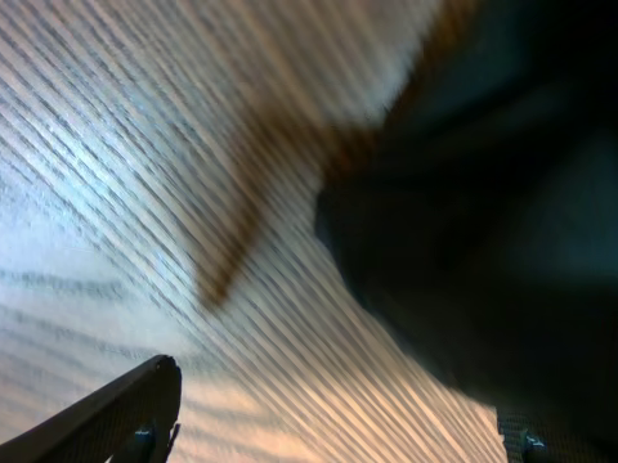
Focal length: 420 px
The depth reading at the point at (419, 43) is 82 mm.
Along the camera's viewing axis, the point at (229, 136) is 92 mm out.
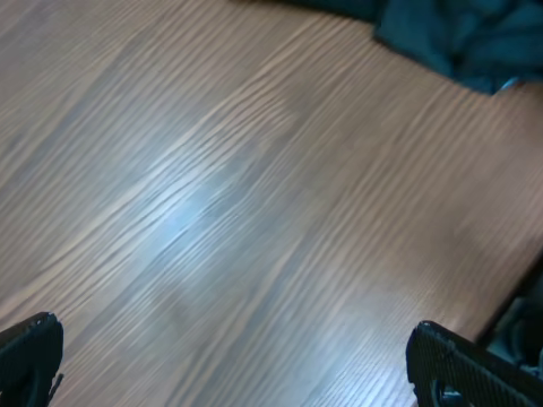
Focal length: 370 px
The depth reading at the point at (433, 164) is 430 mm.
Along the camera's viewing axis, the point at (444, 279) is 408 mm out.
